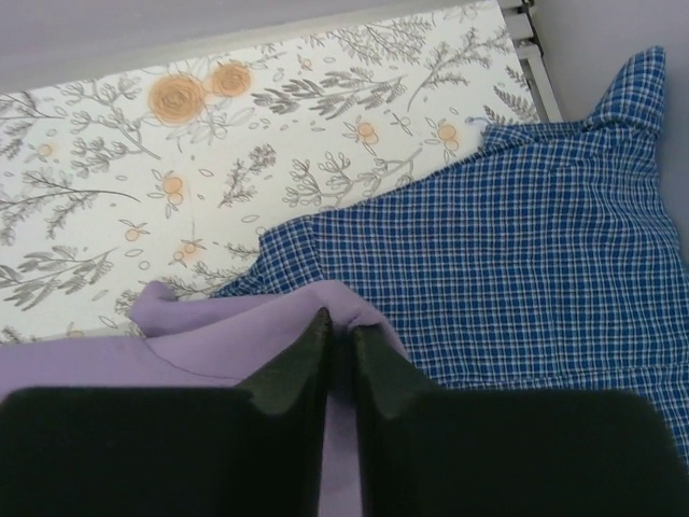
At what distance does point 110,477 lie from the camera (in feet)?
0.099

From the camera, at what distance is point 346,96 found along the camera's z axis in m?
0.303

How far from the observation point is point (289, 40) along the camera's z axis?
31.2cm

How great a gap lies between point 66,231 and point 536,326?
30.3 centimetres

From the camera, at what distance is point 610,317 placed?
24.0cm

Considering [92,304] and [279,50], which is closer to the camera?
[92,304]

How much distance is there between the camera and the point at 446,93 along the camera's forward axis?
0.305 m

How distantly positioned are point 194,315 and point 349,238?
0.324 feet

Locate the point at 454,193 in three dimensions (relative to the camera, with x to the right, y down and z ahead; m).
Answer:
(0.065, -0.041, 0.249)

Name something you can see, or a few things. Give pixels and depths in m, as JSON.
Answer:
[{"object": "blue checked t-shirt", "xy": [516, 270], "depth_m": 0.245}]

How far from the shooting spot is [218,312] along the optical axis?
238 mm

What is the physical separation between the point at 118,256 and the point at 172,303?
0.059 meters

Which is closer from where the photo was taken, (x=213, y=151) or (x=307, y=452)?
(x=307, y=452)

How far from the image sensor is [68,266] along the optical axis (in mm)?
273

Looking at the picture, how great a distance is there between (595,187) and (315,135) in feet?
0.586

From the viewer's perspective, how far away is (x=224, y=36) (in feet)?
1.021

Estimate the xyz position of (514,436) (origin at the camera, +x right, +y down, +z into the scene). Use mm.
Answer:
(13, 13, 32)

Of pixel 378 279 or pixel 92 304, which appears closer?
pixel 378 279
